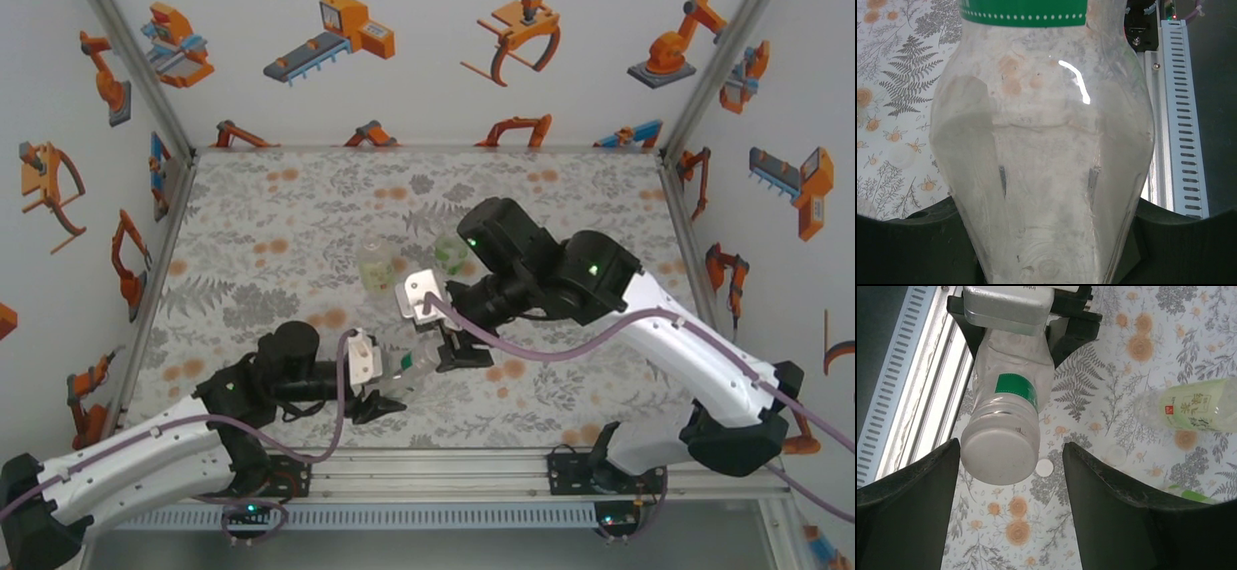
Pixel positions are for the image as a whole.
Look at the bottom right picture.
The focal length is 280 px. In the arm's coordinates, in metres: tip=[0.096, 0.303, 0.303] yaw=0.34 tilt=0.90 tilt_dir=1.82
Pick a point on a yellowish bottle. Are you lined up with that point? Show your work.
Yellowish bottle: at (1198, 406)
Spot straight below the gripper: (1010, 447)
Gap right in the image ≈ 0.231 m
Gap up in the image ≈ 0.031 m
Image right, in the arm's axes = (cos(yaw), sin(yaw)) = (cos(0.34), sin(0.34)) = (0.943, 0.333)
Image up, in the arm's axes = (-sin(yaw), cos(yaw)) = (-0.333, 0.943)
Move = gap right * image right + gap up * image up = 0.231 * (0.943, 0.333) + 0.031 * (-0.333, 0.943) = (0.208, 0.106) m
Target = tip + move = (0.096, 0.303) + (0.208, 0.106) = (0.304, 0.409) m
Distance to move = sqrt(0.208^2 + 0.106^2) = 0.233 m
Lined up (within 0.02 m)? 0.233 >= 0.02, so no
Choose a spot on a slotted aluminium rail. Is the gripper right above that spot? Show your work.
Slotted aluminium rail: at (921, 385)
Spot straight below the gripper: (1010, 447)
Gap right in the image ≈ -0.113 m
Gap up in the image ≈ 0.068 m
Image right, in the arm's axes = (cos(yaw), sin(yaw)) = (cos(0.34), sin(0.34)) = (0.943, 0.333)
Image up, in the arm's axes = (-sin(yaw), cos(yaw)) = (-0.333, 0.943)
Move = gap right * image right + gap up * image up = -0.113 * (0.943, 0.333) + 0.068 * (-0.333, 0.943) = (-0.129, 0.026) m
Target = tip + move = (0.096, 0.303) + (-0.129, 0.026) = (-0.033, 0.329) m
Distance to move = sqrt((-0.129)^2 + 0.026^2) = 0.132 m
Lined up (within 0.02 m)? 0.132 >= 0.02, so no
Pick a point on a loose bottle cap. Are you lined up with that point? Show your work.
Loose bottle cap: at (1045, 468)
Spot straight below the gripper: (1010, 447)
Gap right in the image ≈ 0.083 m
Gap up in the image ≈ -0.062 m
Image right, in the arm's axes = (cos(yaw), sin(yaw)) = (cos(0.34), sin(0.34)) = (0.943, 0.333)
Image up, in the arm's axes = (-sin(yaw), cos(yaw)) = (-0.333, 0.943)
Move = gap right * image right + gap up * image up = 0.083 * (0.943, 0.333) + (-0.062) * (-0.333, 0.943) = (0.099, -0.031) m
Target = tip + move = (0.096, 0.303) + (0.099, -0.031) = (0.195, 0.272) m
Distance to move = sqrt(0.099^2 + (-0.031)^2) = 0.104 m
Lined up (within 0.02 m)? 0.104 >= 0.02, so no
